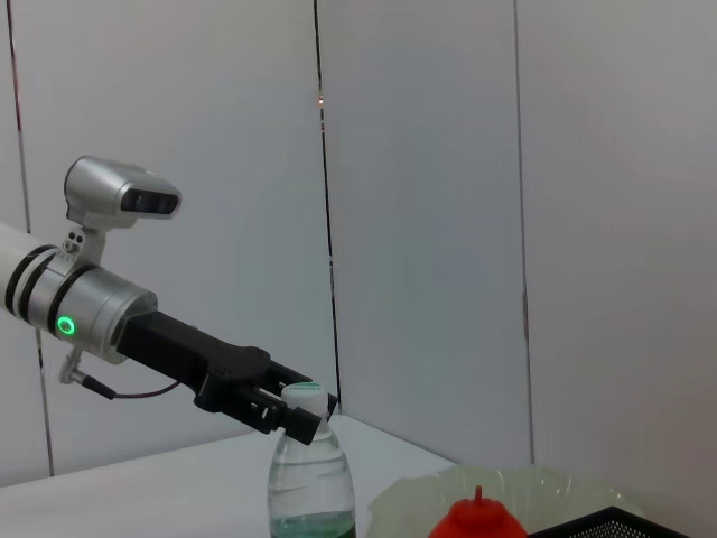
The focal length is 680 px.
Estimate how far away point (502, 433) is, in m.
0.737
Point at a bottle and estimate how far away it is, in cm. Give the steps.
Position in the image: (310, 476)
Endpoints: (272, 459), (346, 459)
Size in the image = 346 - 272 = 74 px
Real size: about 5.2 cm
Distance = focal length * real size / size in the image = 680 * 5.2 / 74 = 47.8 cm
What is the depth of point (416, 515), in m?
0.585
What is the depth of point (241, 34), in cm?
94.5
